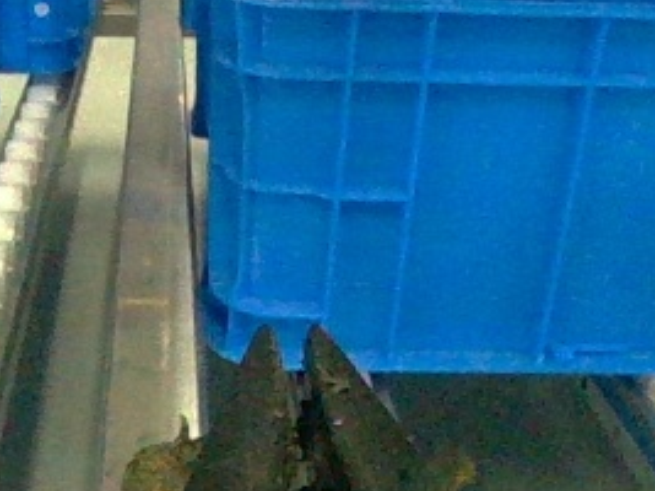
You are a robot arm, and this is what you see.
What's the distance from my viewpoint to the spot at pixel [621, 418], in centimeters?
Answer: Maybe 46.5 centimeters.
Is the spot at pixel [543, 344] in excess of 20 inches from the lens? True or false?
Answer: False.
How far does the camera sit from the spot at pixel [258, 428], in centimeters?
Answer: Somewhere near 8.7 centimeters.
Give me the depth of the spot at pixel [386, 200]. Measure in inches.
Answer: 14.9 inches or so.
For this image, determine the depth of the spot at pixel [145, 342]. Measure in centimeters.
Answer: Close to 46.9 centimeters.
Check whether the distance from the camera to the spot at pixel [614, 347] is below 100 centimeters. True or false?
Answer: True.
